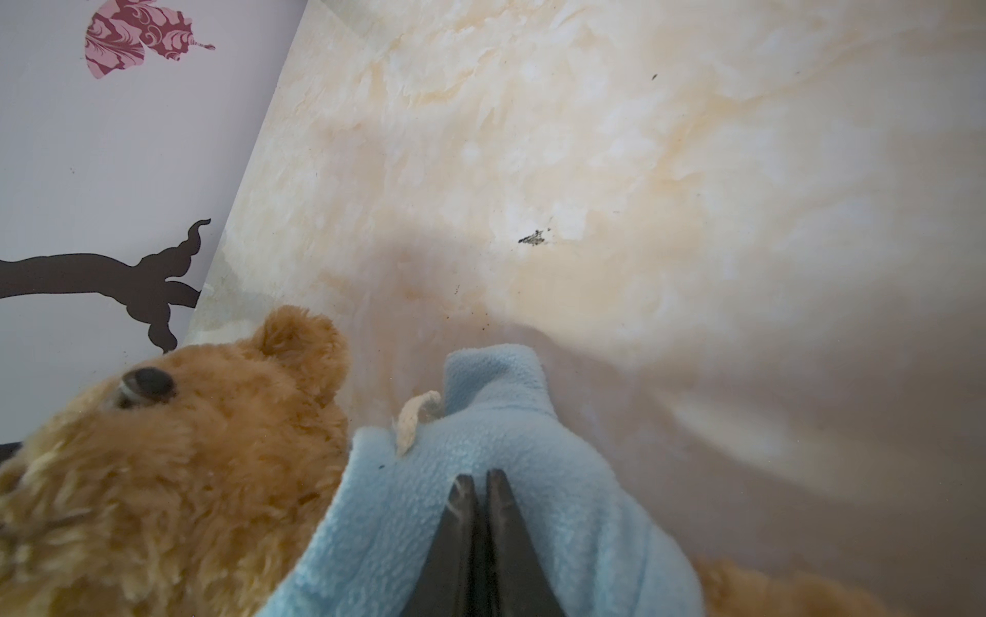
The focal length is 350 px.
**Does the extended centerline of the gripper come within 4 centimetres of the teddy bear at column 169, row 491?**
No.

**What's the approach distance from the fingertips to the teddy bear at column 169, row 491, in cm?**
About 0.9 centimetres.

